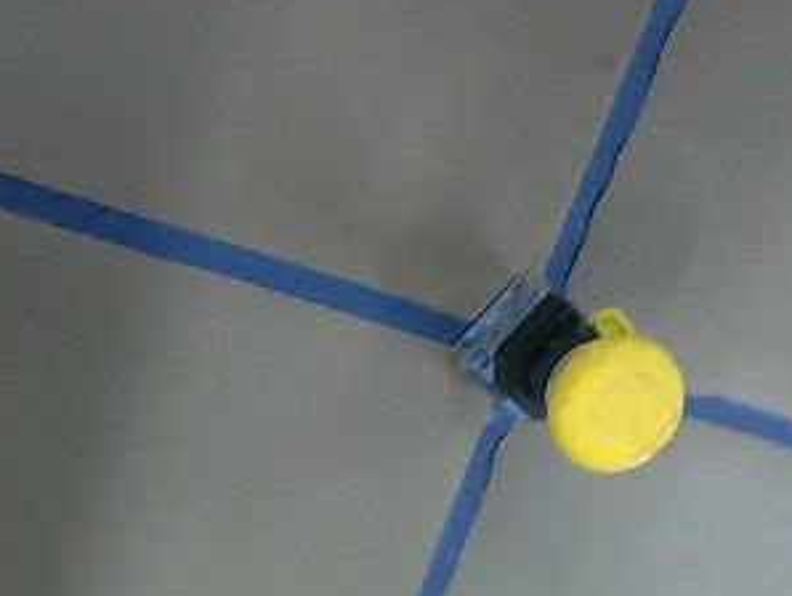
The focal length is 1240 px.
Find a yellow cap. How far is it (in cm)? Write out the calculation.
Pixel: (615, 397)
Opposite edges: (569, 455), (658, 346)
Size in pixels = sqrt((658 - 569)**2 + (455 - 346)**2) = 141 px
True size ~ 3.6 cm
Depth = focal length * true size / size in pixels = 1240 * 3.6 / 141 = 31.7 cm
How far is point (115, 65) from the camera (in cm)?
33.8
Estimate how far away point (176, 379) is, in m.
0.374
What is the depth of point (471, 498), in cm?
41.3
